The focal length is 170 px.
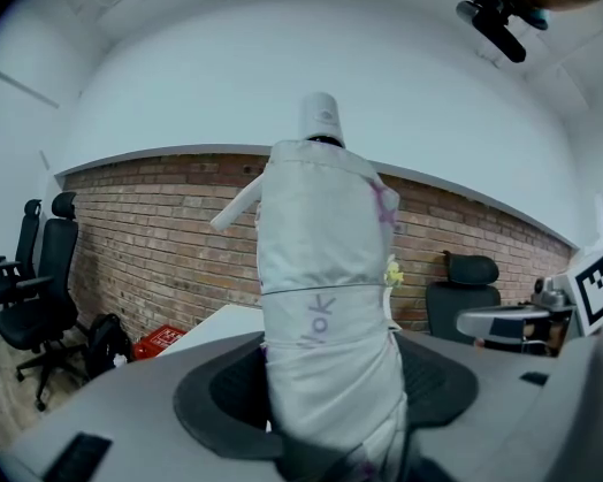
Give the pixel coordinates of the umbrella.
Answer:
(321, 307)

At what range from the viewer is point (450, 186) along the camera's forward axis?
0.617 meters

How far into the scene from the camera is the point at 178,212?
816 millimetres

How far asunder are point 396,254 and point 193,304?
1.027 metres

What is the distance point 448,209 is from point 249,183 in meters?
1.006

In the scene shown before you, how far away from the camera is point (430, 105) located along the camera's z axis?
1.901 ft

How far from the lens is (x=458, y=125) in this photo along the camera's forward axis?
568 mm

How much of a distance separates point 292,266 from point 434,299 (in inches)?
30.87

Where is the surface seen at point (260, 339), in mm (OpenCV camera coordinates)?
(-21, 48, 77)

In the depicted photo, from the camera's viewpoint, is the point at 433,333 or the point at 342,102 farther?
the point at 342,102

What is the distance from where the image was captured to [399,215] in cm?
72.8

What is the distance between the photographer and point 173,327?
2.658ft

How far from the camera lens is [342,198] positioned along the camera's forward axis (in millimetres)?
69

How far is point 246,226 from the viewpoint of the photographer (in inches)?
30.81

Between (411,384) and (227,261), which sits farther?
(227,261)

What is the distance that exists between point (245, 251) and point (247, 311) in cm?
26.7

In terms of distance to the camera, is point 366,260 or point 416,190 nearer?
point 366,260

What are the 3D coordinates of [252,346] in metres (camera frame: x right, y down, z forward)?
(-0.023, 0.048, 0.071)
